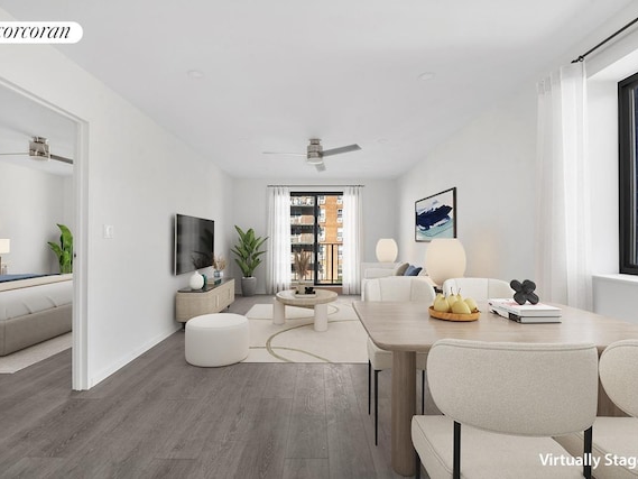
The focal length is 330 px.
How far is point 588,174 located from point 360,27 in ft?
5.89

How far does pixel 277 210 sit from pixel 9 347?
474 centimetres

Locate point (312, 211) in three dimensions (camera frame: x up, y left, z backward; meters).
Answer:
(0.62, 0.15, -7.46)

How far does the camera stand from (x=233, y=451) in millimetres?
1830

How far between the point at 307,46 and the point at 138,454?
267 cm

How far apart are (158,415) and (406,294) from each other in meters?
1.97

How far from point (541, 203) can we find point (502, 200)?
2.46 feet

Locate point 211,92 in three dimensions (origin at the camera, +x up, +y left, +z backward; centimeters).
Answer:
(131, 96, -299)

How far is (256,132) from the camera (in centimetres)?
412

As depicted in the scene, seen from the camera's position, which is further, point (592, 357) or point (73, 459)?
point (73, 459)

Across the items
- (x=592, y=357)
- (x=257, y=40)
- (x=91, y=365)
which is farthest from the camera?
(x=91, y=365)

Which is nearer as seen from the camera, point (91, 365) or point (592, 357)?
point (592, 357)

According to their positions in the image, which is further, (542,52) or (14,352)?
(14,352)

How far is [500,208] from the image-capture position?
10.4 ft

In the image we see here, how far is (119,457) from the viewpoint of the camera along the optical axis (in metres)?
1.79

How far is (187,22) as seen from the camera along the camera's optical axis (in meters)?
2.03

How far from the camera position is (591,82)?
2.27 meters

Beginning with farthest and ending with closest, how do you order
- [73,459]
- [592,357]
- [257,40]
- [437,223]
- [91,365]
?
[437,223] > [91,365] > [257,40] > [73,459] > [592,357]

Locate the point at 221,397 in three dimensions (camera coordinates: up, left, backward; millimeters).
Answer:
(-1158, 714, -2450)

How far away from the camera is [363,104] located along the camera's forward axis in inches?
130

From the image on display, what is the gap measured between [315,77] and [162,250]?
2.61m

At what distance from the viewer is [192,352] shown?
3076 millimetres

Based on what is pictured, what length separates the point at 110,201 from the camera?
2948 mm
